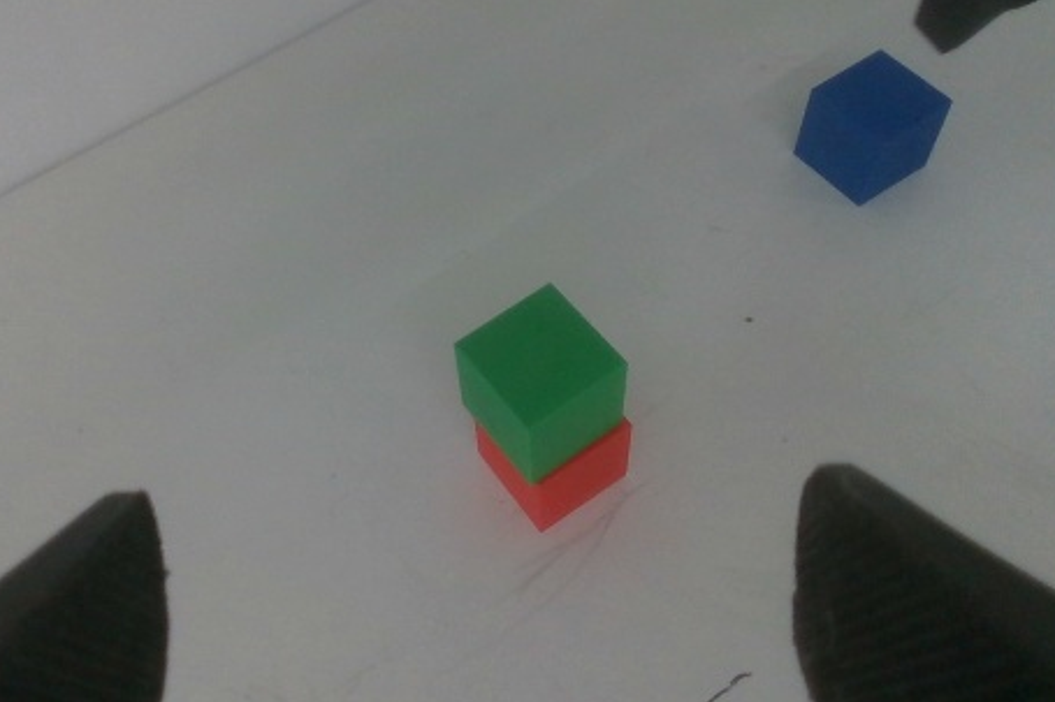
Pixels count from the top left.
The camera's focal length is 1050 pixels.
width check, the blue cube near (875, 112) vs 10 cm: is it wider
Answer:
No
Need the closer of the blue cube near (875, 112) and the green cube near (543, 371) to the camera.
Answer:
The green cube
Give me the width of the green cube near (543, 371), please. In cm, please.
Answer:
6.1 cm
